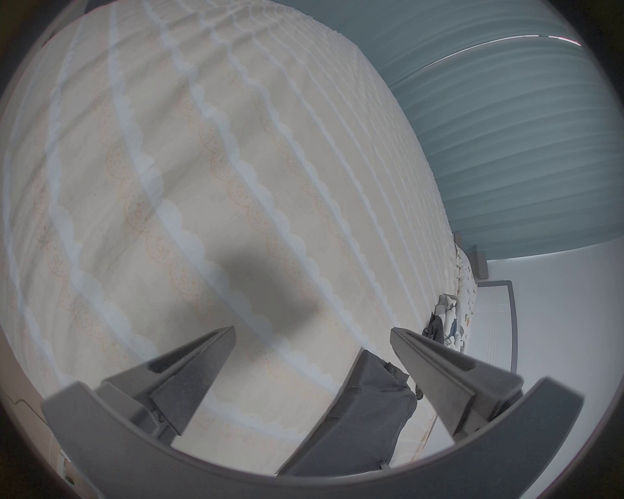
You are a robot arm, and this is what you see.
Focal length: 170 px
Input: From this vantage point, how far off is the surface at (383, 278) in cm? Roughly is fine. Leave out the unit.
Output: 27
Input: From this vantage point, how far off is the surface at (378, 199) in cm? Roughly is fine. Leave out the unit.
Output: 29
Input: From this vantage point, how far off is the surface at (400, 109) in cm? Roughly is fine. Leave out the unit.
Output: 68
